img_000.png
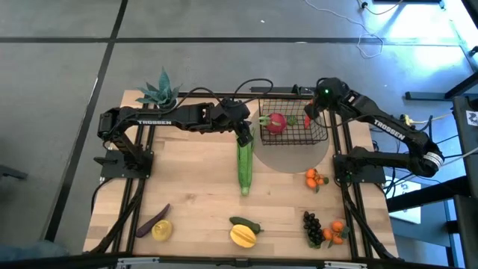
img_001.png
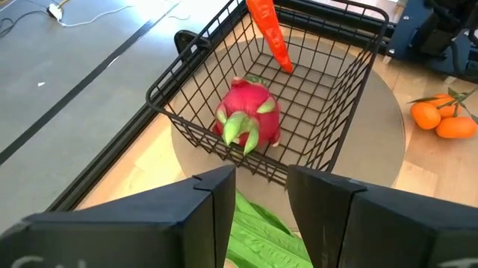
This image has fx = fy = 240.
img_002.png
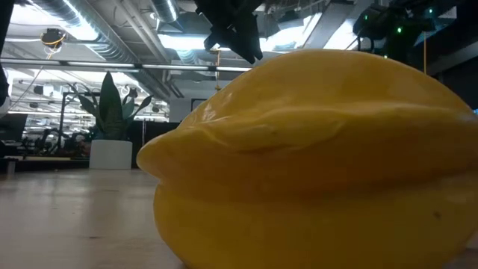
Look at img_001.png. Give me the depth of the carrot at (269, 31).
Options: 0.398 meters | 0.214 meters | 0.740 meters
0.398 meters
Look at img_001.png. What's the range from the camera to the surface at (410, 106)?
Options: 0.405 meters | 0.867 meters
0.405 meters
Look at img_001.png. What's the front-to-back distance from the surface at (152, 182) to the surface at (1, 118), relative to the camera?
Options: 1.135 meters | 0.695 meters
1.135 meters
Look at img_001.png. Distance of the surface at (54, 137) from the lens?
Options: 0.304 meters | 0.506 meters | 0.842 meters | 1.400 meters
1.400 meters
